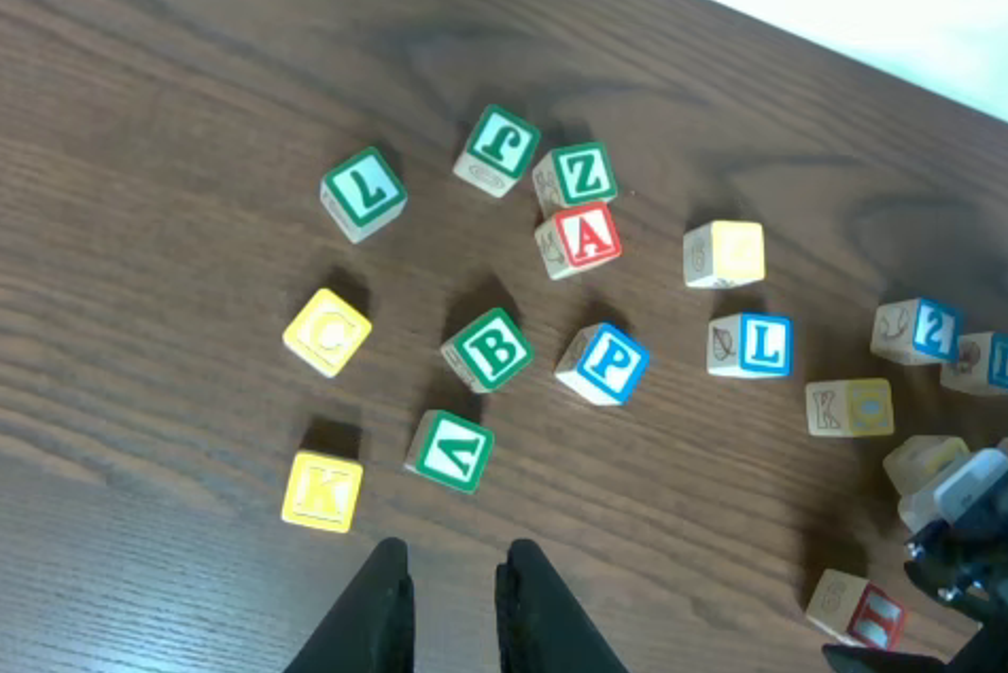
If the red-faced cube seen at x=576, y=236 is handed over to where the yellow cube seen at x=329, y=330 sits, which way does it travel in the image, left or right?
left
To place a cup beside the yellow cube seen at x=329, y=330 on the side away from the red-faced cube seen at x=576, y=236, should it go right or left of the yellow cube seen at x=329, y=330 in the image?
left
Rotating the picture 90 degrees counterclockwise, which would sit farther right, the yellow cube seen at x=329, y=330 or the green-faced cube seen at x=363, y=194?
the yellow cube
